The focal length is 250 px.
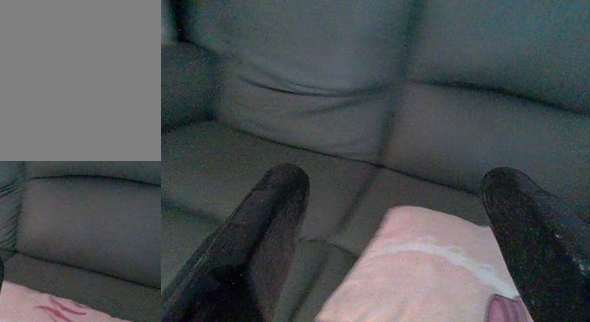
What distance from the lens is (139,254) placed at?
0.653 metres

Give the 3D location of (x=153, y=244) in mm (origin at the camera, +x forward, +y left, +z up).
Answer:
(641, -179, -8)

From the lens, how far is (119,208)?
65.8 centimetres

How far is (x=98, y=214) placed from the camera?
2.218 feet

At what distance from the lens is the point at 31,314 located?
1.405ft

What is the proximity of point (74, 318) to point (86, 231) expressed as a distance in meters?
0.304

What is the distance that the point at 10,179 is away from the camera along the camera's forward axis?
2.576 feet

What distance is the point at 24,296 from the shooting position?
479 millimetres

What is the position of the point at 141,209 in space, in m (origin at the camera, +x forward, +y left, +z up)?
(0.643, -0.152, 0.080)

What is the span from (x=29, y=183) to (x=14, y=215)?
114 millimetres

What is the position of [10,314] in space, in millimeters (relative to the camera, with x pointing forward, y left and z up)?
(428, 119, -125)

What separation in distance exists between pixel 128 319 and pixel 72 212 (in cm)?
32.0

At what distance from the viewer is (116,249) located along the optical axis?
2.191 feet

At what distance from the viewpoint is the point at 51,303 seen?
0.463 metres

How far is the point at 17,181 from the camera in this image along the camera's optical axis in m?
0.790
